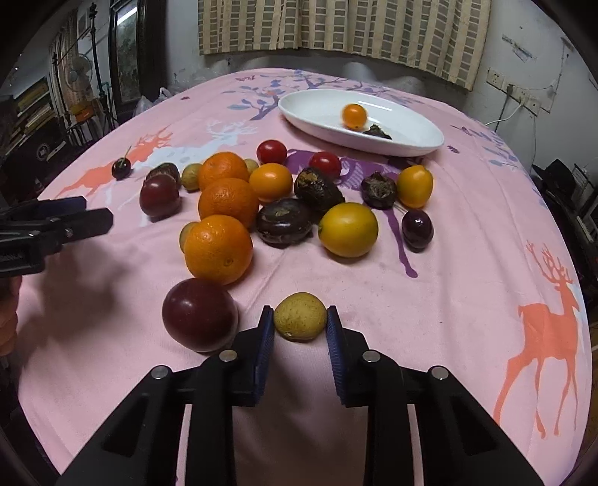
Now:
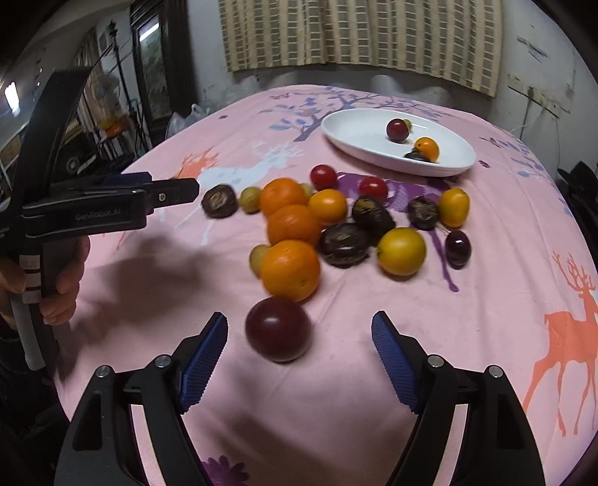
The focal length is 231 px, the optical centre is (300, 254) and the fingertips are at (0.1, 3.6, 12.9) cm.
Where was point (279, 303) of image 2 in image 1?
[199, 285]
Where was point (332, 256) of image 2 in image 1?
[267, 233]
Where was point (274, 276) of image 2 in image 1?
[195, 253]
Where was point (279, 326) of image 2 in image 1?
[194, 310]
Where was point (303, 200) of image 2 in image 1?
[244, 175]
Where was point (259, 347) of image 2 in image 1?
[176, 335]
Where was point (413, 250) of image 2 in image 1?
[360, 228]
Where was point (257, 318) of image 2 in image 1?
[173, 301]
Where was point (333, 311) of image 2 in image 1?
[265, 296]
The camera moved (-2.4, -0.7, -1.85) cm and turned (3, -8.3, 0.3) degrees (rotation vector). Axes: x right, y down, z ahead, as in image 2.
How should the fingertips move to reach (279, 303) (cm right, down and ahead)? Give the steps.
Same point in image 1: (199, 285)
Lens distortion: too large to triangulate
Estimated depth: about 12.9 cm
Right of the camera = (x - centre x) * depth / focal length = (279 - 300) * 12.9 / 231 = -1.2 cm
Down from the camera = (y - centre y) * depth / focal length = (303 - 254) * 12.9 / 231 = 2.7 cm
From the fingertips = (right, down, depth) - fingertips = (-1.2, 2.7, 12.9) - (0.1, 3.6, 12.9) = (-1.3, -0.9, 0.0) cm
Between the fingers? yes
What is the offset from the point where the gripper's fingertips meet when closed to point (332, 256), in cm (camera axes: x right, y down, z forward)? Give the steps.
Same point in image 1: (267, 233)
Lens distortion: small
Without the rotation = (267, 233) rotated by (-3, 8.3, -0.3) degrees = (301, 245)
Parallax in x = 301 - 332 = -31 px
Pixels from centre = 301 - 300 = 1 px
Depth = (focal length * move right - pixels from centre * move ahead) / parallax = (231 * (-2.4) - 1 * (-1.85)) / (-31) = (-554.4 - (-1.85)) / (-31) = -552.55 / (-31) = 17.8 cm
Right of the camera = (x - centre x) * depth / focal length = (332 - 300) * 17.8 / 231 = 2.5 cm
Down from the camera = (y - centre y) * depth / focal length = (256 - 254) * 17.8 / 231 = 0.2 cm
From the fingertips = (right, down, depth) - fingertips = (2.5, 0.2, 17.8) - (0.1, 3.6, 12.9) = (2.4, -3.4, 4.9) cm
Between the fingers? no
